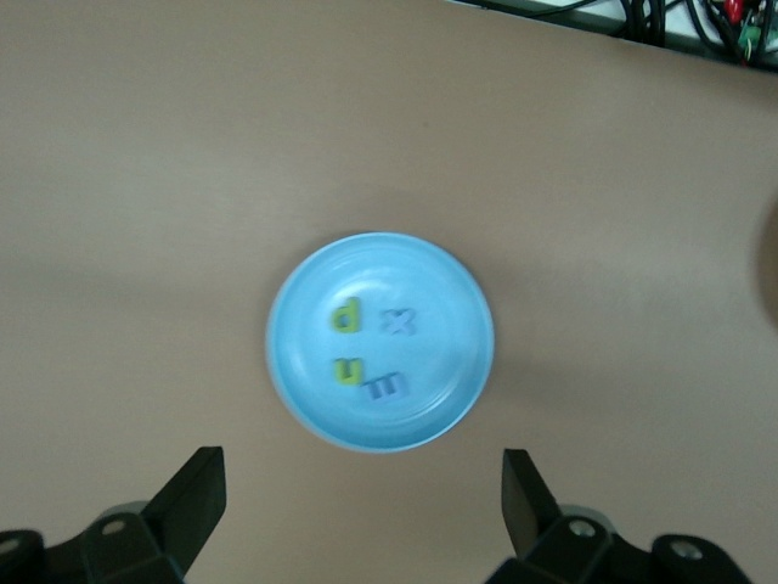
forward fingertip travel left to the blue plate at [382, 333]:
28.0 centimetres
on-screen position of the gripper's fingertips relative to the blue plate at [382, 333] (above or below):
below
